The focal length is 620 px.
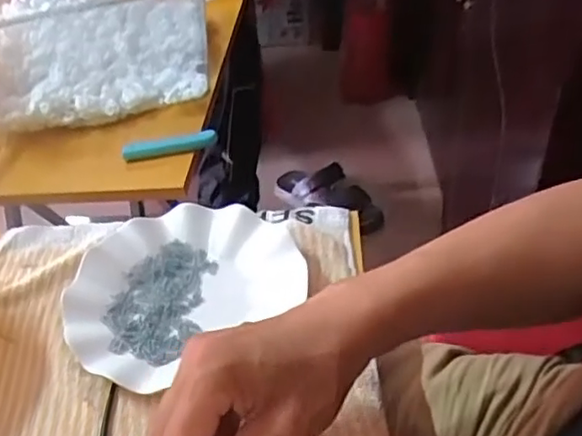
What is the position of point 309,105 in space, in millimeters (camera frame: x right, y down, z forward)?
(42, -283, 1645)

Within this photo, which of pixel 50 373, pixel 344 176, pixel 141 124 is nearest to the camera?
pixel 50 373

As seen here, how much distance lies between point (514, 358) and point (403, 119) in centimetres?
114.6

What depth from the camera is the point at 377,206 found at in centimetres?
135.4

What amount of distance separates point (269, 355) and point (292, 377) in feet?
0.05

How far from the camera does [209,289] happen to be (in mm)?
485

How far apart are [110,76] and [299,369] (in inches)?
20.47

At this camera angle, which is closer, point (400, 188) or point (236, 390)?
point (236, 390)

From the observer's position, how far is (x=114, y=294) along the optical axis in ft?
1.58

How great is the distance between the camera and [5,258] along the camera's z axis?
1.809 feet

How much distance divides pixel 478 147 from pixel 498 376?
1031 mm

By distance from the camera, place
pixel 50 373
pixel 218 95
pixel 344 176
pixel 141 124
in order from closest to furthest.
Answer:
pixel 50 373
pixel 141 124
pixel 218 95
pixel 344 176

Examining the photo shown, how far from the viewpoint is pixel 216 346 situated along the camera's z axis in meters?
0.30

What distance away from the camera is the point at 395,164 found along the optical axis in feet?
4.74

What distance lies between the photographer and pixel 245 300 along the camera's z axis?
48.4 centimetres

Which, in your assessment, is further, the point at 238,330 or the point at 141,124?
the point at 141,124

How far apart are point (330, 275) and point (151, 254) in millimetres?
149

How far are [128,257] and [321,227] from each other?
0.540 ft

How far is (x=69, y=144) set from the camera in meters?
0.69

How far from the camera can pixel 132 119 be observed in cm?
70.7

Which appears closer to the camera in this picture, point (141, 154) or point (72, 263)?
point (72, 263)

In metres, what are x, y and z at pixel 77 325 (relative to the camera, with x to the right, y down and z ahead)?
(-0.159, 0.079, 0.443)

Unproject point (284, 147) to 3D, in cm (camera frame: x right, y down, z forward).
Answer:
(-2.0, -16.7, 153.2)
